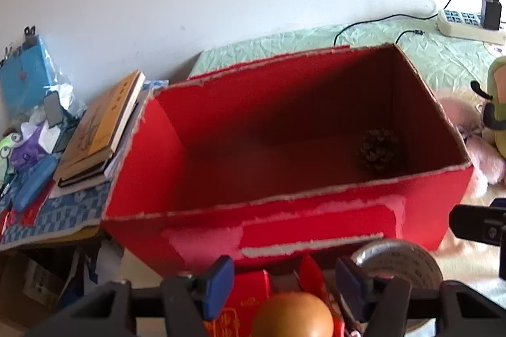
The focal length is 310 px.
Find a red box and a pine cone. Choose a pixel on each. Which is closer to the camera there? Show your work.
Red box: at (242, 162), depth ≈ 41.5 cm
Pine cone: at (378, 149), depth ≈ 33.9 cm
Comparison: 33.9 < 41.5
Answer: pine cone
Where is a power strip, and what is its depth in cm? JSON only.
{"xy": [453, 24], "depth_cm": 51.6}
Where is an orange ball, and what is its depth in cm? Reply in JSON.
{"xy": [290, 319], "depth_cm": 19.1}
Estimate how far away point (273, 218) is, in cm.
21.6
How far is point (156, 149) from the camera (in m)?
0.333
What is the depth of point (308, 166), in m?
0.389
